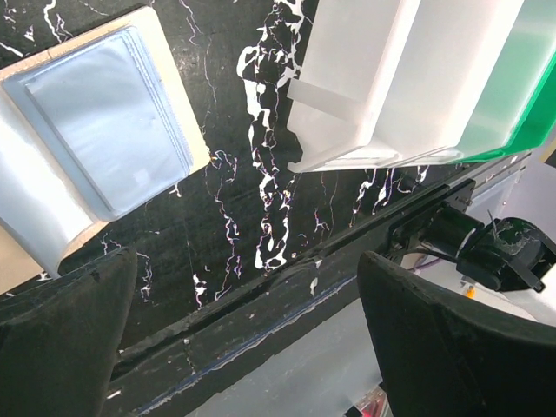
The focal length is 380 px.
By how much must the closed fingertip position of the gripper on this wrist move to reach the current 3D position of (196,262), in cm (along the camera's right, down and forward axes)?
(-5.4, 2.6, 15.9)

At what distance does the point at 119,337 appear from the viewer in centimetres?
12.8

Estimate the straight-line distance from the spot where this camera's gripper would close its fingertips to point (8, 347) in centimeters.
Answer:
9.0

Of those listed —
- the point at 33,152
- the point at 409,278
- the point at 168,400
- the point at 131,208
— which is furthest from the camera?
the point at 168,400

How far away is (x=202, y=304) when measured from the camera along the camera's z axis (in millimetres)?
338

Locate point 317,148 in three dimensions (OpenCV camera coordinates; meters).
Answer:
(0.027, -0.043, 0.269)

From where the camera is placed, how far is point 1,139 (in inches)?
6.66

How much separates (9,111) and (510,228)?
1.719ft

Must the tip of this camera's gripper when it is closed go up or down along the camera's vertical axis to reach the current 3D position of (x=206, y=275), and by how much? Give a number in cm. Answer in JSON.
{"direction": "down", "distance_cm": 3.9}

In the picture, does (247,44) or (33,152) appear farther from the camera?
(247,44)

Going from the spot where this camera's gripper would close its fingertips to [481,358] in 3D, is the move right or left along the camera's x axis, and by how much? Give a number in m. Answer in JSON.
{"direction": "right", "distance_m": 0.051}

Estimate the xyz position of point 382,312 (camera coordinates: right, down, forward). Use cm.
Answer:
(3.4, 3.4, 12.4)

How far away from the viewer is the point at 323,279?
0.462m

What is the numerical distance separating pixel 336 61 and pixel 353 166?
96 millimetres

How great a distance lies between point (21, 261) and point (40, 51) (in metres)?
0.119

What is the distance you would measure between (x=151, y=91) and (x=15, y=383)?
16.8 cm

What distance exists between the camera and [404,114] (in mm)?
331

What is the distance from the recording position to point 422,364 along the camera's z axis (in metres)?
0.096

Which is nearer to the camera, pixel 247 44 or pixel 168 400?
pixel 247 44

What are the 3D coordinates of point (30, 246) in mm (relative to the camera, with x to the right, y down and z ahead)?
(-123, 19, 178)

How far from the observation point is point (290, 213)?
0.355m

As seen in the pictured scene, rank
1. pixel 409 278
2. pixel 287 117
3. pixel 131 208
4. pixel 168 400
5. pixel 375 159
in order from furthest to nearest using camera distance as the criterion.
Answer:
pixel 168 400 → pixel 375 159 → pixel 287 117 → pixel 131 208 → pixel 409 278

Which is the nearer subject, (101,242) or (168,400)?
(101,242)

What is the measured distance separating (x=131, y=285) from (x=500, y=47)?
307mm

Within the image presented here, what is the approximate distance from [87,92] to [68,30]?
0.098ft

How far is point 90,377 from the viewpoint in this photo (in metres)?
0.104

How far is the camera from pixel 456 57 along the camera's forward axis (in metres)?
0.296
